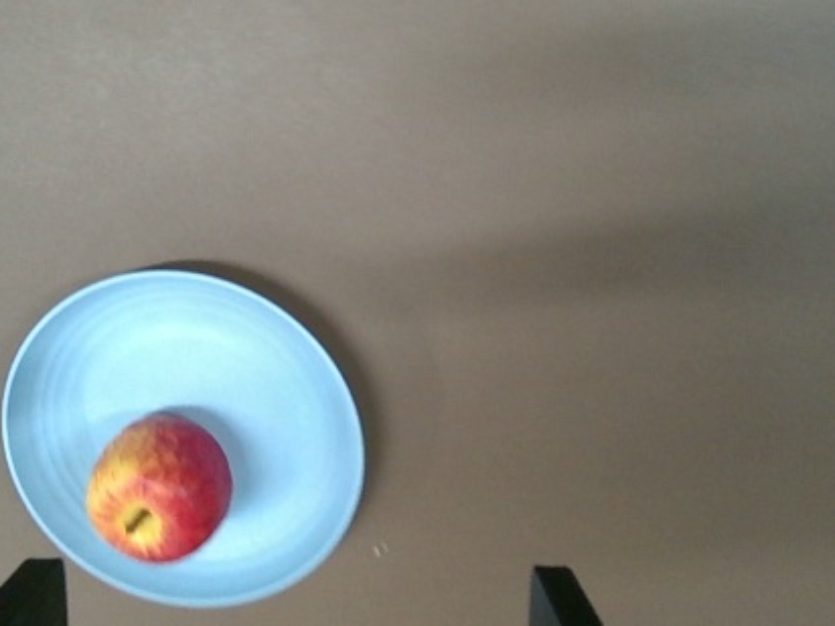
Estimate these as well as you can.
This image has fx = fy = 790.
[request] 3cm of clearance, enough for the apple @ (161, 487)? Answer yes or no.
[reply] no
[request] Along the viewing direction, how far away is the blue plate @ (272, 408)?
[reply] 43.5cm
